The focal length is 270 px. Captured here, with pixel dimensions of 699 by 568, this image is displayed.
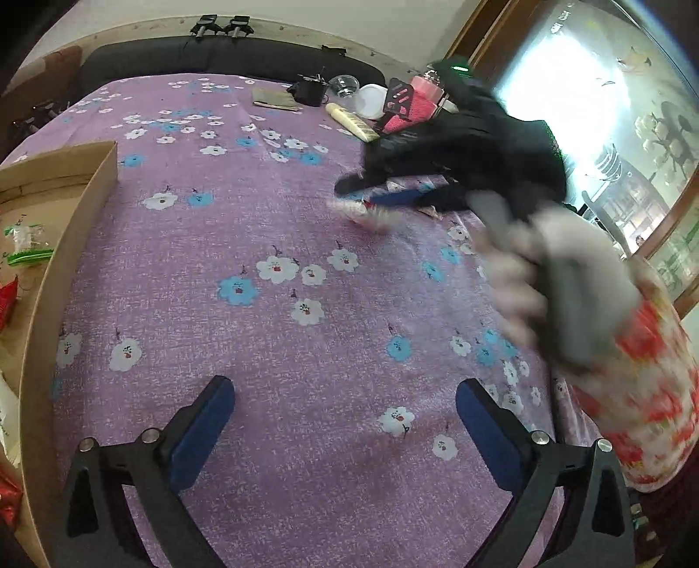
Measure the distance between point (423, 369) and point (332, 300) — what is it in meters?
0.074

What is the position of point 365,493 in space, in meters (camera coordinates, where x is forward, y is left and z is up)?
(0.106, -0.010, -0.094)

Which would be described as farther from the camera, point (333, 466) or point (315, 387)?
point (315, 387)

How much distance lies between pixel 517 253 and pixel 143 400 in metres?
0.210

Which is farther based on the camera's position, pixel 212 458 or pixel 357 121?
pixel 357 121

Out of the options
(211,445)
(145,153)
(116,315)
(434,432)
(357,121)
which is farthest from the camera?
(357,121)

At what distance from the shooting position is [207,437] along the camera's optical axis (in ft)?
0.264

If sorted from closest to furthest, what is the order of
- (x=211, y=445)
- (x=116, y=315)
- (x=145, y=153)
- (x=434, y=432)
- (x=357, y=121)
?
(x=211, y=445)
(x=116, y=315)
(x=434, y=432)
(x=145, y=153)
(x=357, y=121)

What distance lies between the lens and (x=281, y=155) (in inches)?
10.00

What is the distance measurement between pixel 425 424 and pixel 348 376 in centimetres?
5.5

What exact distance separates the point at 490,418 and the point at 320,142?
35.5 cm

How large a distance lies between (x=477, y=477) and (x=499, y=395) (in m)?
0.072

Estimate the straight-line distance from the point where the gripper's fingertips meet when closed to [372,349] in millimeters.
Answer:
34

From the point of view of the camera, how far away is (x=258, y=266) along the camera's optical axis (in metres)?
0.163

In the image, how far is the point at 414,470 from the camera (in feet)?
0.399

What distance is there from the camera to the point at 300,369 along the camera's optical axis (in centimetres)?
13.4

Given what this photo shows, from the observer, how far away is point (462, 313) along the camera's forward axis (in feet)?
0.709

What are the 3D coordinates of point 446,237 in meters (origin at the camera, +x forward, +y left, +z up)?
(0.287, -0.116, 0.074)

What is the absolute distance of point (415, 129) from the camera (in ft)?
0.431

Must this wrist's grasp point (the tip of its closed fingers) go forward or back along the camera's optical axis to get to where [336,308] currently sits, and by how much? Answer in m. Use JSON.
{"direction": "forward", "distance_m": 0.037}

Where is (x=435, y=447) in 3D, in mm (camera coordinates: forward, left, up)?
(134, -53, -86)

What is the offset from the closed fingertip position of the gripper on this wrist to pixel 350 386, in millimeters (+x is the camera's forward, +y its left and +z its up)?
(9, -3, -11)

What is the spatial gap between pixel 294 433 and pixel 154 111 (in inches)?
16.99

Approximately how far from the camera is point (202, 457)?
74mm

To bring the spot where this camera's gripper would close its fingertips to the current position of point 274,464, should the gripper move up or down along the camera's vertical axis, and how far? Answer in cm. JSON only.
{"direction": "down", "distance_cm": 3.8}

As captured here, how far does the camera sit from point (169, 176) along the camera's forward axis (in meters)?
0.176
